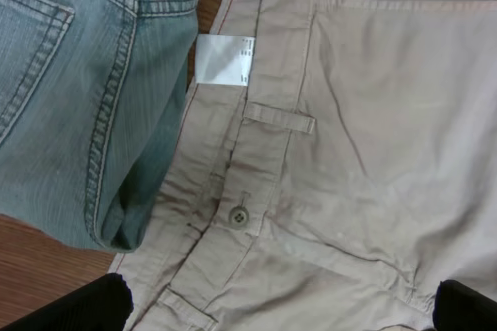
Prompt: With 12 o'clock as straight ahead, which is closer to the direction of the beige shorts near column 399, row 155 for a viewer in front of the camera looking back at it: 9 o'clock or 3 o'clock?
1) 9 o'clock 2) 3 o'clock
Response: 1

Prompt: If the camera turned away from the beige shorts near column 399, row 155 by mistake, from which edge of the view would the beige shorts near column 399, row 155 leave, right or left?
1) left 2) right
Response: 2

